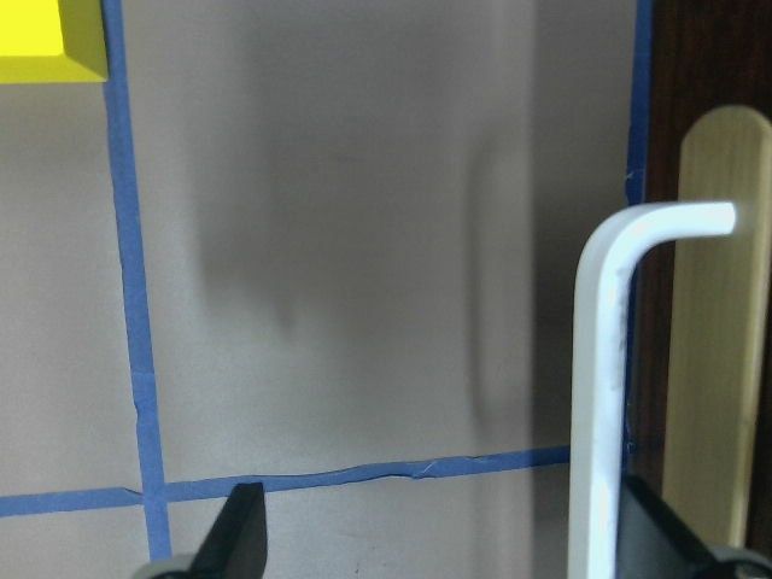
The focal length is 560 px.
Q1. Next target the light handle at (x=600, y=397): what gripper-frame move gets the fingertips there? Answer in a sentence.
A1. The move that takes the tool tip to the light handle at (x=600, y=397), in its own frame, is 4.0 centimeters to the right, 3.3 centimeters up and 1.7 centimeters back.

